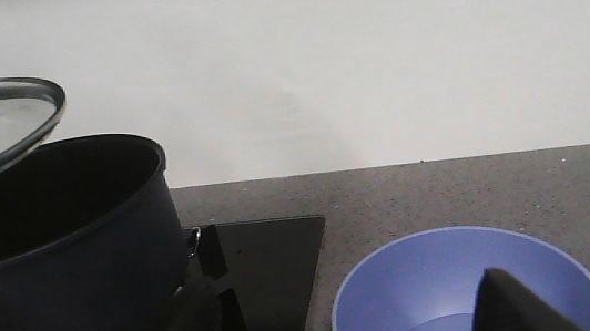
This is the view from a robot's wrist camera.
**If the gripper were to line up with the blue bowl near (404, 307), would it shift left or right?**
right

**How far does the arm still need to advance before the fingertips are even with the blue bowl near (404, 307) (m)?**
roughly 0.217 m

